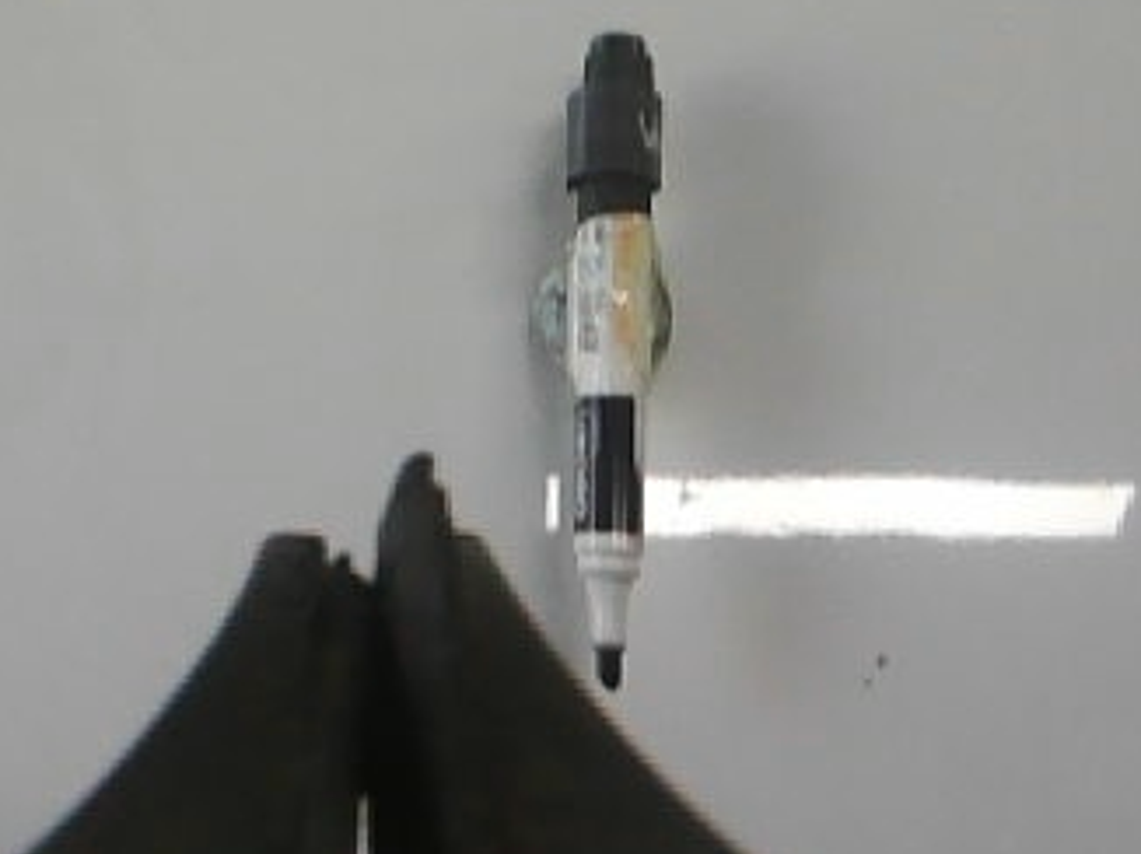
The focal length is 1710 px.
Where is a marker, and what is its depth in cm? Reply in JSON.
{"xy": [614, 117], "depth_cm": 36.2}
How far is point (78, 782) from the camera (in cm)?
36.7
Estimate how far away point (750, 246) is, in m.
0.39
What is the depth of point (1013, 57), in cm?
39.4
